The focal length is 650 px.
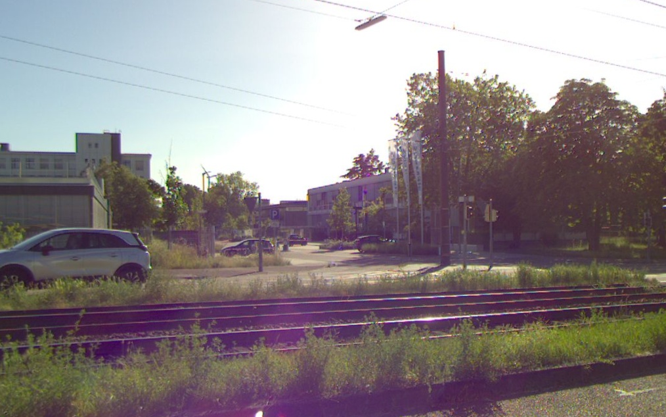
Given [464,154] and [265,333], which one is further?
[464,154]

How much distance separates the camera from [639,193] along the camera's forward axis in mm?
45170

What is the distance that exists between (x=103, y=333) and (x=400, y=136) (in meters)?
50.1

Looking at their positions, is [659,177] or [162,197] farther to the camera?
[659,177]

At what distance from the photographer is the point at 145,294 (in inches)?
492

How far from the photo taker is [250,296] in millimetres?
12987

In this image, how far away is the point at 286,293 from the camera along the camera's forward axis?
1346 centimetres

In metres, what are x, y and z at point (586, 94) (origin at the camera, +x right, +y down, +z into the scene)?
(19.00, -8.20, 48.23)

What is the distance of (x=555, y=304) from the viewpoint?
39.0 feet

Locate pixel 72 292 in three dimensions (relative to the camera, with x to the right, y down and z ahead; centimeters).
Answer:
(-484, 150, 1210)

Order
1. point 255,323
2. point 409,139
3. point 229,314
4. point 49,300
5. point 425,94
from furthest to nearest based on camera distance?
point 425,94
point 409,139
point 49,300
point 229,314
point 255,323

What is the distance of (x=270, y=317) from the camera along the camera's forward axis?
35.2ft

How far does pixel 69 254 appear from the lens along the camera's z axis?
1524 centimetres

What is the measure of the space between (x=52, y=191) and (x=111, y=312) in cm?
3633

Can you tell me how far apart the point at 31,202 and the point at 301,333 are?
3959 cm

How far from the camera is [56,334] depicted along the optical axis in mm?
8413

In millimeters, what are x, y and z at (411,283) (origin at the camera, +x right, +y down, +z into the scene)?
(1887, 1723, 15444)

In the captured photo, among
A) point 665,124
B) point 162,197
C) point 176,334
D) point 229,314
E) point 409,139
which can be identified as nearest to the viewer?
point 176,334

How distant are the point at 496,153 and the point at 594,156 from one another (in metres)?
20.7

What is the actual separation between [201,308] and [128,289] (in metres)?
1.64

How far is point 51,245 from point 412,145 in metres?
42.2

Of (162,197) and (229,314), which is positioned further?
(162,197)

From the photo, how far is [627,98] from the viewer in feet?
158
